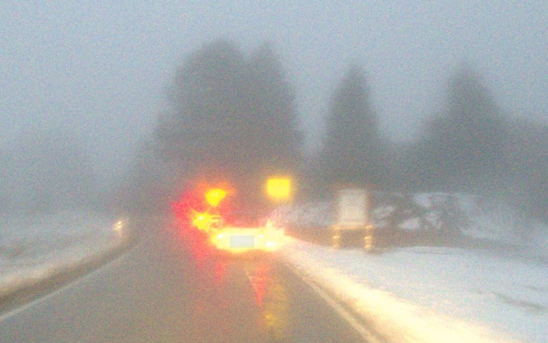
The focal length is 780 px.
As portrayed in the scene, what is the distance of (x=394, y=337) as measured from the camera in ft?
31.5

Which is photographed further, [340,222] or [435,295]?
[340,222]

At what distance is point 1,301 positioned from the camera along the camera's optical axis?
13.2m

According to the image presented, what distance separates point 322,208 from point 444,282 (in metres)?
16.5

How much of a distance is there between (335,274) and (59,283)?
5.97 m

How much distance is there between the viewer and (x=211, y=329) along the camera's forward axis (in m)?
10.0

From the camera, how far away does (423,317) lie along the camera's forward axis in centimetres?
1018

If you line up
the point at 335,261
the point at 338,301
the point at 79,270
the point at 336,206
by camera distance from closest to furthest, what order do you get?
the point at 338,301, the point at 79,270, the point at 335,261, the point at 336,206

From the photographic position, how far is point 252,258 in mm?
23853

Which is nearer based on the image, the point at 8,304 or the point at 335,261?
the point at 8,304

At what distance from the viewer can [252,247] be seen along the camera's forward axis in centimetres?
2385

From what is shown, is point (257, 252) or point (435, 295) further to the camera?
point (257, 252)

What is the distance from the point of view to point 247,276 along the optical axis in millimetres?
23802

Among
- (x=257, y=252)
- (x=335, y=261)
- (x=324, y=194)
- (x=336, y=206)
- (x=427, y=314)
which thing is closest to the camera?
(x=427, y=314)

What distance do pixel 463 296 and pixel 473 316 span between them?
12.9 feet

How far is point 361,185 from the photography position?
1117 inches

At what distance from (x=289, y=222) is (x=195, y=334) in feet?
81.9

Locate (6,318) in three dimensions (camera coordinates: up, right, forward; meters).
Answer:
(-2.01, -3.84, 11.11)

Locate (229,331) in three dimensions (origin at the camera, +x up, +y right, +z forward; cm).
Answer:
(-196, -58, 999)

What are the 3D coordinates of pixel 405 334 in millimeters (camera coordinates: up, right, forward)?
(-1960, 1662, 9851)

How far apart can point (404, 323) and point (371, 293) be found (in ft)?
8.59

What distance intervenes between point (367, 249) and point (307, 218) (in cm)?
666

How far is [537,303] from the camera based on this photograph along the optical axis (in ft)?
45.0
